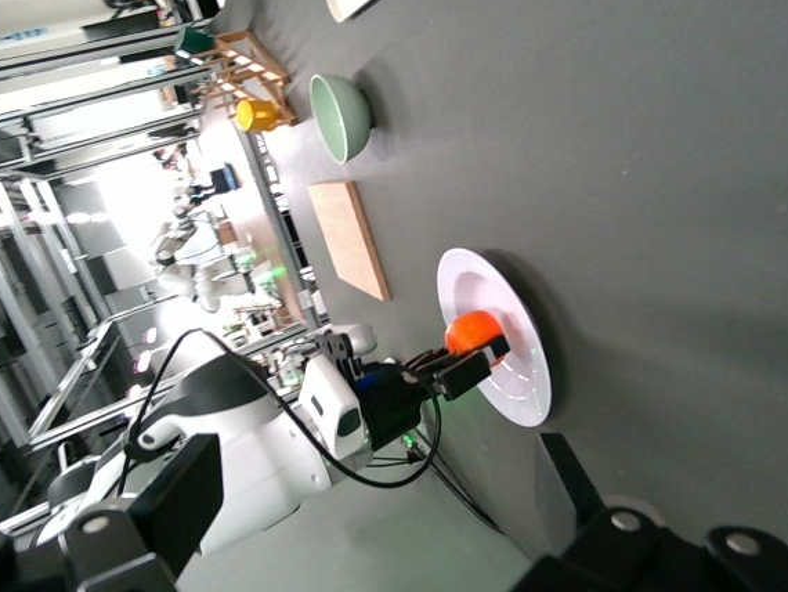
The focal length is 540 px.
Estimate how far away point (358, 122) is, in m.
0.75
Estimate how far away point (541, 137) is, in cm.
45.2
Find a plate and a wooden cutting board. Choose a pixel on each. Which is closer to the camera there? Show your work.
Plate: at (472, 284), depth ≈ 64.0 cm
Wooden cutting board: at (339, 212), depth ≈ 106.6 cm
Depths: 64.0 < 106.6
Closer: plate
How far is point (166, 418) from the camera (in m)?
0.53
